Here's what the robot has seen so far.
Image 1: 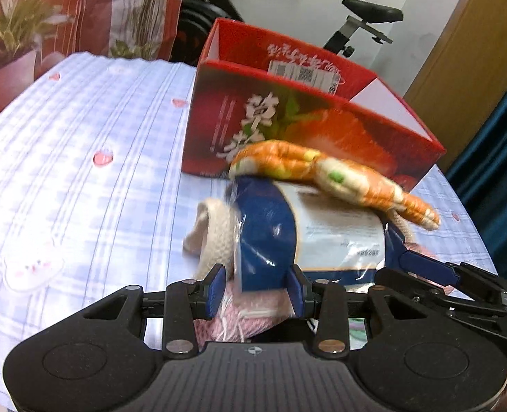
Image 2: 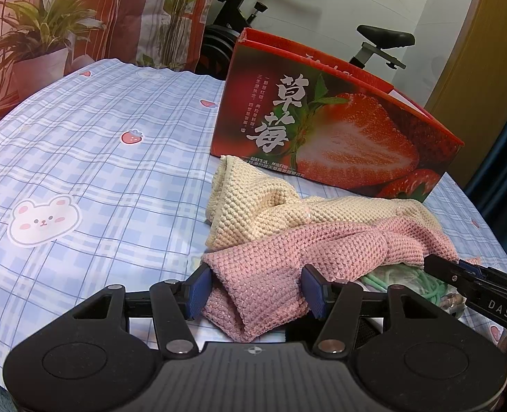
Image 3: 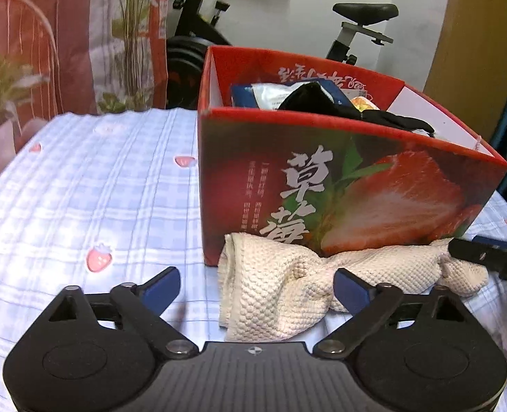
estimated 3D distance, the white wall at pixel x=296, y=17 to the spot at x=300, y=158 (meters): 1.178
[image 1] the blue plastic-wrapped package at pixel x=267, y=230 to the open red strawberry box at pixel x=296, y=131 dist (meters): 0.122
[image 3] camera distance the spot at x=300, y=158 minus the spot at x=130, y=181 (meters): -0.127
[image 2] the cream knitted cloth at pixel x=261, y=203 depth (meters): 0.179
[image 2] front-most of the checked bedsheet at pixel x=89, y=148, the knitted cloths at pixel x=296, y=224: knitted cloths
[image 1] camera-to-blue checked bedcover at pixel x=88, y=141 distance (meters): 0.258
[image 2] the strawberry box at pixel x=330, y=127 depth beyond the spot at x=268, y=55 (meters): 0.047
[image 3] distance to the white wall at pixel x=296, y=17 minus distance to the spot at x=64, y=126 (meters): 0.588
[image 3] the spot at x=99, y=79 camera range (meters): 0.507
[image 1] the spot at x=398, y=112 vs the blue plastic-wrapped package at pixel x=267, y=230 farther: spot at x=398, y=112
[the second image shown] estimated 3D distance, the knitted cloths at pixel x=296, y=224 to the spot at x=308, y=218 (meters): 0.011
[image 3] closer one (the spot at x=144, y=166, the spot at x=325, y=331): spot at x=325, y=331
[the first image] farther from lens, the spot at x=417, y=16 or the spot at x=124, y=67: spot at x=417, y=16
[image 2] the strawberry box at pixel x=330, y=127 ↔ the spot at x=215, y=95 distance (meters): 0.246
